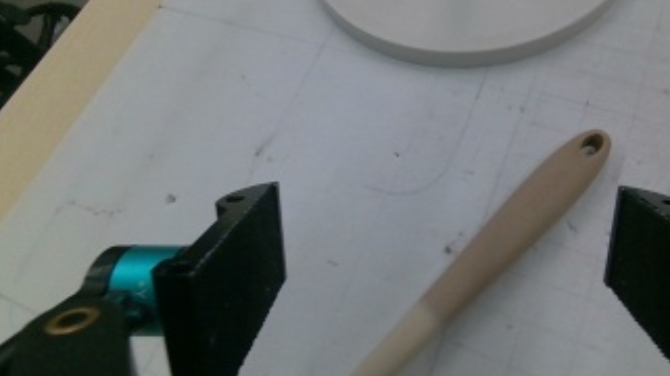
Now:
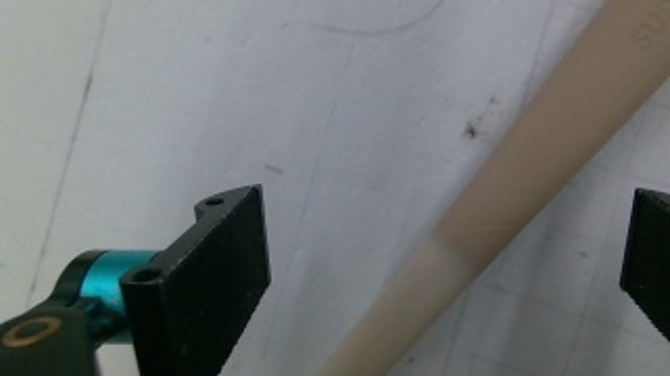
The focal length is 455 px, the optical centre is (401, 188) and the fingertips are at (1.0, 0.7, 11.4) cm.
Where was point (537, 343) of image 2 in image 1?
out of view
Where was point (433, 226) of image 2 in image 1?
[420, 298]
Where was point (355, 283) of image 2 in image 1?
[371, 334]
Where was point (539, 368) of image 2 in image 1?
out of view
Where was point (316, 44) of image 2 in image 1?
[365, 196]
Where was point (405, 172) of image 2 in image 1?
[408, 270]
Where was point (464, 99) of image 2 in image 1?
[445, 232]
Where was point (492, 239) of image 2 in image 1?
[453, 305]
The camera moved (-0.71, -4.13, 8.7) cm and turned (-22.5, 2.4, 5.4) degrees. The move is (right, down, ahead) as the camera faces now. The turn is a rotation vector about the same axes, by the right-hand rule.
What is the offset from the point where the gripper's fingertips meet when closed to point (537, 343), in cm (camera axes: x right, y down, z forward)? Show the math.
Match in image 1: out of view, so can't triangulate
Estimated depth: about 11.9 cm
Right of the camera = (x - centre x) * depth / focal length = (537 - 401) * 11.9 / 455 = 3.6 cm
Down from the camera = (y - centre y) * depth / focal length = (343 - 188) * 11.9 / 455 = 4.1 cm
Offset = (right, down, depth) - fingertips = (3.6, 4.1, 11.9) - (1.0, 0.7, 11.4) = (2.6, 3.4, 0.5) cm
Between the fingers? no
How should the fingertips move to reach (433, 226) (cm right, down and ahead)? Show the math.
Match in image 1: (420, 298)
Lens distortion: small
Corrected for the turn = (420, 298) rotated by (22.5, -2.4, -5.4) degrees = (402, 116)
Parallax in y = 116 - 226 = -110 px
Pixels from centre = 116 - 188 = -72 px
Depth = (focal length * move down - pixels from centre * move ahead) / parallax = (455 * (-4.13) - (-72) * 8.7) / (-110) = (-1879.15 - (-626.4)) / (-110) = -1252.75 / (-110) = 11.4 cm
Right of the camera = (x - centre x) * depth / focal length = (433 - 401) * 11.4 / 455 = 0.8 cm
Down from the camera = (y - centre y) * depth / focal length = (226 - 188) * 11.4 / 455 = 1.0 cm
Offset = (right, down, depth) - fingertips = (0.8, 1.0, 11.4) - (1.0, 0.7, 11.4) = (-0.2, 0.3, 0.0) cm
Between the fingers? yes
